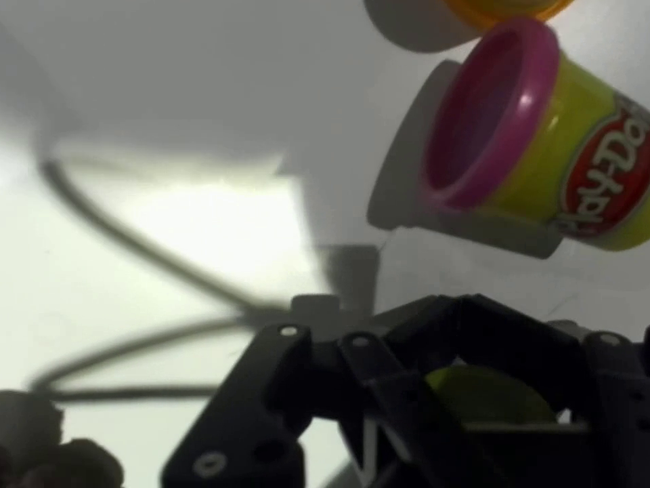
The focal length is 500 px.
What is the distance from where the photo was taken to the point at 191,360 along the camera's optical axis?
16.4cm

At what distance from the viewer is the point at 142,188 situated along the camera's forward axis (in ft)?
0.503

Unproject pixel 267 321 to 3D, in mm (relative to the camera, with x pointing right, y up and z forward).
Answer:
(-18, -25, 161)

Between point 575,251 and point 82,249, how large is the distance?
0.155m

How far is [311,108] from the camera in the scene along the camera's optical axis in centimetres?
14.8

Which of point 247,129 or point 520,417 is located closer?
point 520,417

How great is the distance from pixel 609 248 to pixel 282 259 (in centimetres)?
9.5

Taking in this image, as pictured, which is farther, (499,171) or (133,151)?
(133,151)

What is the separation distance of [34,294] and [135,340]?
3.2 cm

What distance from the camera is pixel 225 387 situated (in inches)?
4.07

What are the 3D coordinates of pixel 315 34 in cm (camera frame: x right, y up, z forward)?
(-0.2, 6.0, 14.4)

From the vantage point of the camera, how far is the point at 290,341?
0.382 feet

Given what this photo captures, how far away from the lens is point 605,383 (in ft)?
0.310

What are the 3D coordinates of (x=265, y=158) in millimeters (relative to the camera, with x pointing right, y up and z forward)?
(-18, 26, 151)

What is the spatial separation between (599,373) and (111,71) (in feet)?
0.484

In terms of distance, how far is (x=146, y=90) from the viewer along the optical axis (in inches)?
5.82

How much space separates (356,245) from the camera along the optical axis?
0.512 feet

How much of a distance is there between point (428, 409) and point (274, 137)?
0.303 ft

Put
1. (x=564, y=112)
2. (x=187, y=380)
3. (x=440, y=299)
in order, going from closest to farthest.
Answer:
1. (x=564, y=112)
2. (x=440, y=299)
3. (x=187, y=380)

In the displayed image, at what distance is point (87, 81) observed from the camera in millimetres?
148

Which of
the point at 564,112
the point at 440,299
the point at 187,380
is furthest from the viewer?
the point at 187,380

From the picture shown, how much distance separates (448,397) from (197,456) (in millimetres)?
46

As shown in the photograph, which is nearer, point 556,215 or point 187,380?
point 556,215
